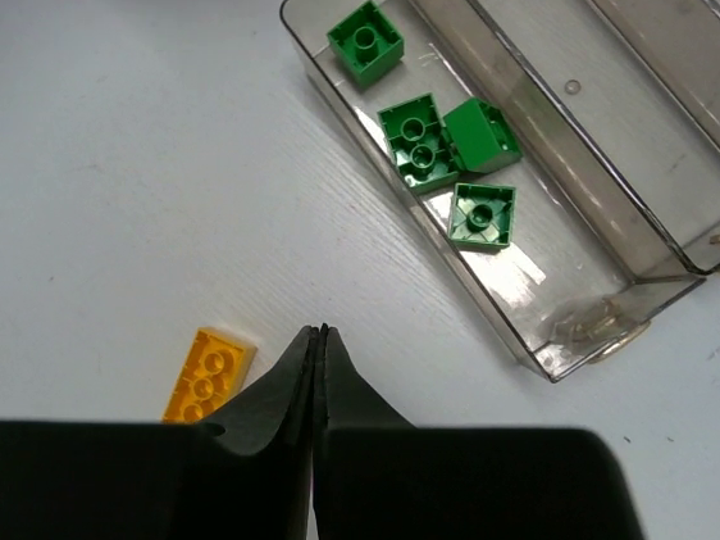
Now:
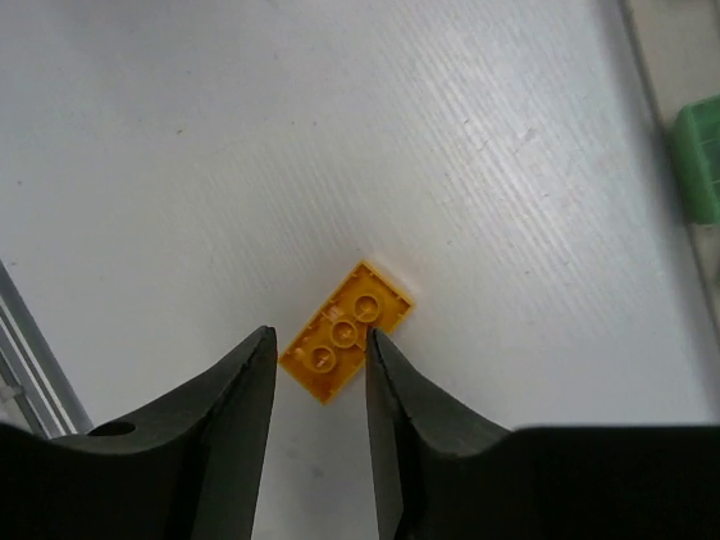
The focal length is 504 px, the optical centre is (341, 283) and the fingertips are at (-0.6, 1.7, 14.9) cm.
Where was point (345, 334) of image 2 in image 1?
[204, 388]
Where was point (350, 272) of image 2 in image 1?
[193, 340]
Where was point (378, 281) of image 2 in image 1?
[216, 339]
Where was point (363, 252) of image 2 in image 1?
[206, 322]
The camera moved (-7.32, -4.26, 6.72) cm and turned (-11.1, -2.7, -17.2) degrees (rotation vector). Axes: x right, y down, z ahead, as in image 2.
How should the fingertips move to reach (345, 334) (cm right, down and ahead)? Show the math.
Match in image 1: (204, 388)
Lens distortion: small
Corrected for the turn = (204, 388) rotated by (11.1, 2.7, 17.2) degrees = (221, 249)
Disparity in x = 221 - 345 = -124 px
Pixels from centre = 221 - 341 = -120 px
Depth = (focal length * move right - pixels from centre * move ahead) / disparity = (504 * (-7.32) - (-120) * 6.72) / (-124) = (-3689.28 - (-806.4)) / (-124) = -2882.88 / (-124) = 23.2 cm
Right of the camera = (x - centre x) * depth / focal length = (345 - 341) * 23.2 / 504 = 0.2 cm
Down from the camera = (y - centre y) * depth / focal length = (334 - 283) * 23.2 / 504 = 2.3 cm
Offset = (right, down, depth) - fingertips = (0.2, 2.3, 23.2) - (-0.6, 1.7, 14.9) = (0.8, 0.6, 8.3) cm
Between the fingers? no
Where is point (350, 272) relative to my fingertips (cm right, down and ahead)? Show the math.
Match in image 1: (193, 340)
Lens distortion: small
Corrected for the turn = (193, 340) rotated by (11.1, 2.7, 17.2) degrees = (222, 201)
Disparity in x = 222 - 350 = -128 px
Pixels from centre = 222 - 341 = -119 px
Depth = (focal length * move right - pixels from centre * move ahead) / disparity = (504 * (-7.32) - (-119) * 6.72) / (-128) = (-3689.28 - (-799.68)) / (-128) = -2889.6 / (-128) = 22.6 cm
Right of the camera = (x - centre x) * depth / focal length = (350 - 341) * 22.6 / 504 = 0.4 cm
Down from the camera = (y - centre y) * depth / focal length = (272 - 283) * 22.6 / 504 = -0.5 cm
Offset = (right, down, depth) - fingertips = (0.4, -0.5, 22.6) - (-0.6, 1.7, 14.9) = (1.0, -2.2, 7.7) cm
Between the fingers? no
